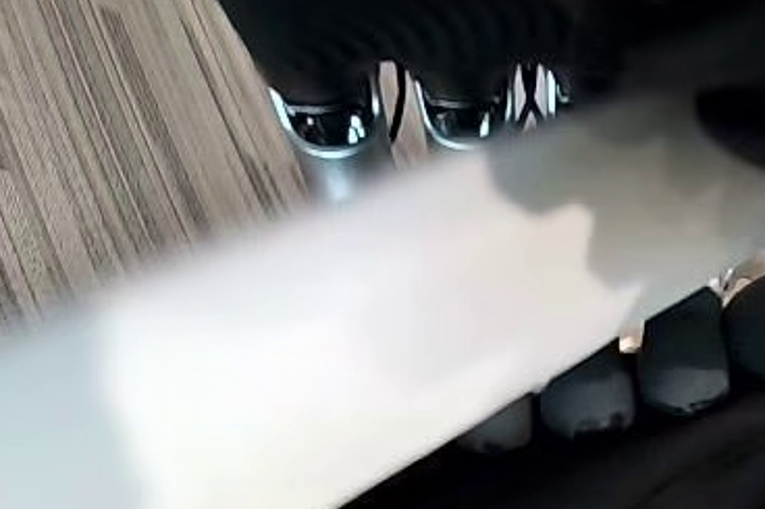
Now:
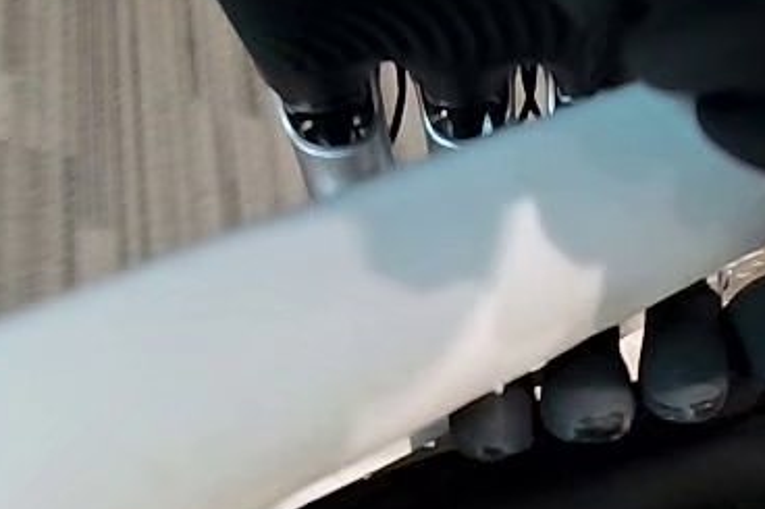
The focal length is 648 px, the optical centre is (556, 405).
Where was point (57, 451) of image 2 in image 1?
out of view
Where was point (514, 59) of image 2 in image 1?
on the gripper
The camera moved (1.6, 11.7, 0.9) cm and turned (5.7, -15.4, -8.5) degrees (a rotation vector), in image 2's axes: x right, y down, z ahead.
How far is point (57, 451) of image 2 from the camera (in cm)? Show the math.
Match in image 1: out of view, so can't triangulate
Depth by eye ≈ 6.2 cm
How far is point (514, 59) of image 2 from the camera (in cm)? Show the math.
Match in image 1: it moves with the camera, so can't triangulate
Depth by eye ≈ 6.3 cm
